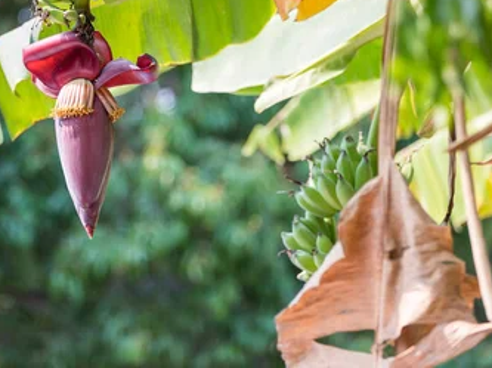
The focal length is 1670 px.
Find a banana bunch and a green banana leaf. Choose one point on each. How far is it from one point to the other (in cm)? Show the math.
Banana bunch: at (327, 201), depth ≈ 312.9 cm
Green banana leaf: at (293, 49), depth ≈ 424.3 cm
Gap in the image plane ≈ 30.3 cm
Depth gap = 424.3 - 312.9 = 111.4 cm
Straight-line distance = √(gap in the image plane² + depth gap²) = √(30.3² + 111.4²) = 115.4 cm
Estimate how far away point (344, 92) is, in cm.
440.7
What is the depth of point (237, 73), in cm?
431.1
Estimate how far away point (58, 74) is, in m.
2.98
